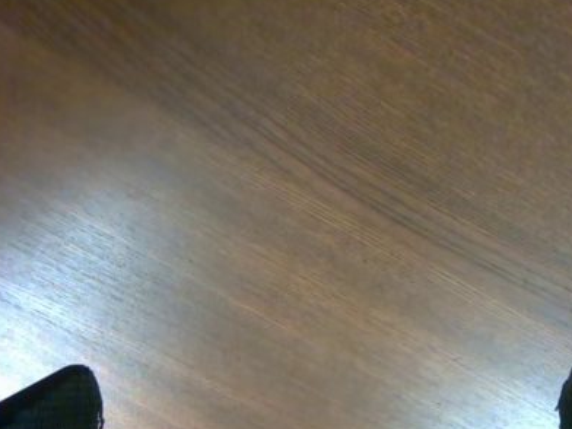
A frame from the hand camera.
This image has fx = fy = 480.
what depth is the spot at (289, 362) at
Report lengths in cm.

34.5 centimeters

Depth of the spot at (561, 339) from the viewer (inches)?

11.4 inches

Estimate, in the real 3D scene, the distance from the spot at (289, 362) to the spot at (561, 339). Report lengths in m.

0.186 meters

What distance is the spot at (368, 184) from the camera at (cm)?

29.2 centimeters

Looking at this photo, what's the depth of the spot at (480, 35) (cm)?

25.2 centimeters

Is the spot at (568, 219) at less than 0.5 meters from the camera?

Yes

